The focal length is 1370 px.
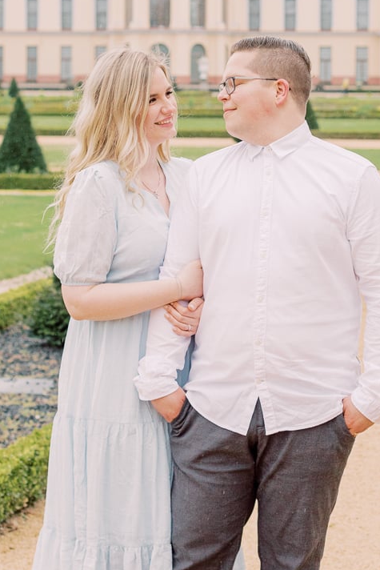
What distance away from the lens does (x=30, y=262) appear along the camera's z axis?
9.79 metres

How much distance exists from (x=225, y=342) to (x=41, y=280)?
19.1ft

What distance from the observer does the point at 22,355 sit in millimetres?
6815

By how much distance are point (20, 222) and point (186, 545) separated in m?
9.53

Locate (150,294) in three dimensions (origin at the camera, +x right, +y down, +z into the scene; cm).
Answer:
(-8, 2, 292)

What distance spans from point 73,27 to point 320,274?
6197 cm

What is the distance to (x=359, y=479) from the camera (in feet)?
16.3

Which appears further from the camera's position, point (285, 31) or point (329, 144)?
point (285, 31)

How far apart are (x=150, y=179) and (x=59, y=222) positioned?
0.77 ft

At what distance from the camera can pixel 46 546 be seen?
10.1 feet

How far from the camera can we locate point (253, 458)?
9.78 ft

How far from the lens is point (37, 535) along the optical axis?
4.52 metres

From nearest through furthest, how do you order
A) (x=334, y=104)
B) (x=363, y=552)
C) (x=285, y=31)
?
(x=363, y=552)
(x=334, y=104)
(x=285, y=31)

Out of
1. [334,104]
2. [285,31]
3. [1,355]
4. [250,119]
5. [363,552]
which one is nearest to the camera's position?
[250,119]

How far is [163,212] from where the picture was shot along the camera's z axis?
3.08 m

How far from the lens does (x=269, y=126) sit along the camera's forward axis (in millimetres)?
2904

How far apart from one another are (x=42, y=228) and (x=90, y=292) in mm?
8932

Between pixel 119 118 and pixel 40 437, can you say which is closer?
pixel 119 118

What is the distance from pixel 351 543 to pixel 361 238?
67.4 inches

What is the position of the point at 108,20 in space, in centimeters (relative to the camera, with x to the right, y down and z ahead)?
(-379, -1222, 6285)

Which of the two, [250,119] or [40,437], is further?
[40,437]

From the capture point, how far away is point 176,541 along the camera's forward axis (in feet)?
9.85

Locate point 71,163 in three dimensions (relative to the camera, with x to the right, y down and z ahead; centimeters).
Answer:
(-26, -27, 306)
